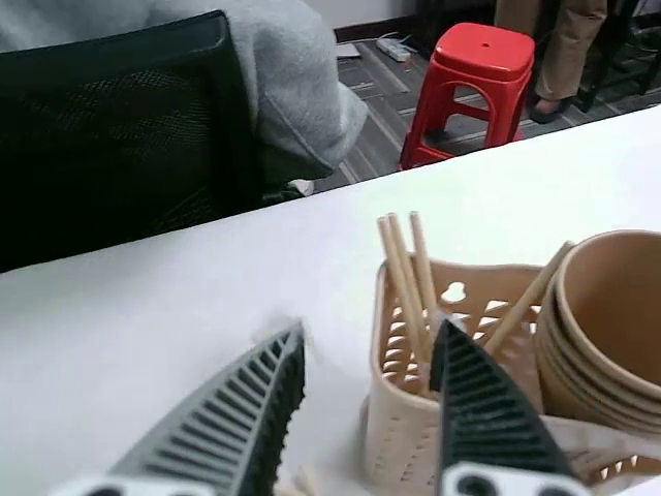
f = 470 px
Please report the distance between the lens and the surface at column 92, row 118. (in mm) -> 409mm
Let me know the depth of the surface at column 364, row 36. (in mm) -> 2132mm
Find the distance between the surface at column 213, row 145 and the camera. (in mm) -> 512mm
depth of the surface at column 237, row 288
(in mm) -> 415mm
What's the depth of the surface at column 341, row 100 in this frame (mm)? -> 548mm
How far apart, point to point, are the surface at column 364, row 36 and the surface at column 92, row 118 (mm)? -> 1954mm
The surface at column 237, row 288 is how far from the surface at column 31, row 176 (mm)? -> 239mm
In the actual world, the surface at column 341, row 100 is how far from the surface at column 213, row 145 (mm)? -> 158mm
